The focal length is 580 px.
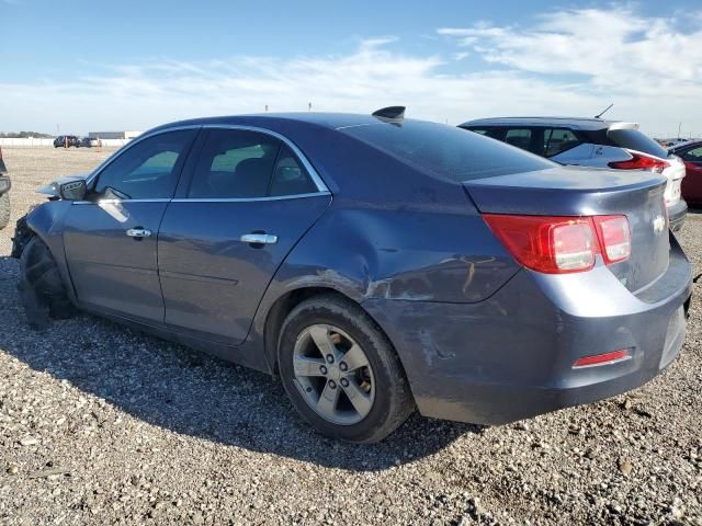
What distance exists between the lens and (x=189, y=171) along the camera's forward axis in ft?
11.7

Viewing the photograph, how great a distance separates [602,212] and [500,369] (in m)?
0.76

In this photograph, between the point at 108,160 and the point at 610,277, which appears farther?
the point at 108,160

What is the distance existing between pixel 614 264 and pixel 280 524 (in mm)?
1725

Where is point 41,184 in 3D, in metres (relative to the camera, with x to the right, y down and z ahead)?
(-8.45, -2.14, 15.91)

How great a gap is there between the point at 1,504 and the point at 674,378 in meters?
3.62

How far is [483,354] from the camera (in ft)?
7.91

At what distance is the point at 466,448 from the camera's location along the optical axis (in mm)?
2875

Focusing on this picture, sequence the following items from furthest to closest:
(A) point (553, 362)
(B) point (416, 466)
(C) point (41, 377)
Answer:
(C) point (41, 377) → (B) point (416, 466) → (A) point (553, 362)

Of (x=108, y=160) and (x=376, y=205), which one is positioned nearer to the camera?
(x=376, y=205)

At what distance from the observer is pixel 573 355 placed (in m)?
2.29

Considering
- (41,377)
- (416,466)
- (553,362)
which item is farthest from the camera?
(41,377)

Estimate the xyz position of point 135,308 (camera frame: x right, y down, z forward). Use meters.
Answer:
(-1.42, 0.30, 3.84)

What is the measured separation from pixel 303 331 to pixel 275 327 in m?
0.23

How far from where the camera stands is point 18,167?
76.4 ft

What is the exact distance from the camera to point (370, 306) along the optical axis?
261 centimetres

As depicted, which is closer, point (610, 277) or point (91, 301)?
point (610, 277)

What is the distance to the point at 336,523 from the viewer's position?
2336 mm

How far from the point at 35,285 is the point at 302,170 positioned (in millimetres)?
2684

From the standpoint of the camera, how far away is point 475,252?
7.78 ft

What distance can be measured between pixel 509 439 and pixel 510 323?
905mm

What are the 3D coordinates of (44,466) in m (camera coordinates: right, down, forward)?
(-1.43, 0.95, 2.72)

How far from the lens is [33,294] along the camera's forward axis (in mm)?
4484
